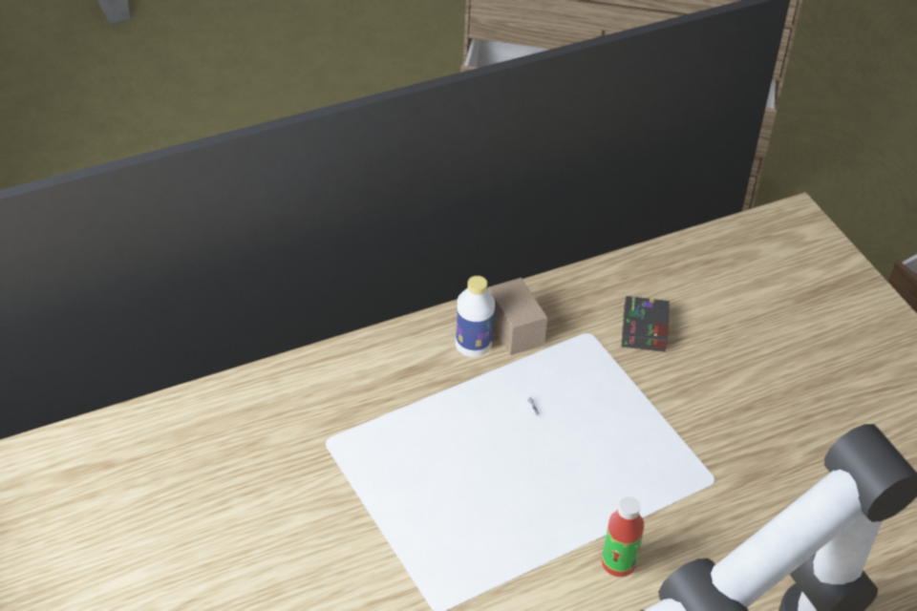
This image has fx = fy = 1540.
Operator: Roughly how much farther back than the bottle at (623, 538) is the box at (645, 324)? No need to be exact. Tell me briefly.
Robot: Around 38 centimetres, I think.
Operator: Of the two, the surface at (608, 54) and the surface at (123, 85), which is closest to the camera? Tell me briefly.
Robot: The surface at (608, 54), I think.
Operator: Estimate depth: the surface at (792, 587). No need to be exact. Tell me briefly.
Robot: Estimated at 220 centimetres.
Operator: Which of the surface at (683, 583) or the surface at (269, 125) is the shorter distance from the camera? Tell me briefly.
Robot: The surface at (683, 583), I think.
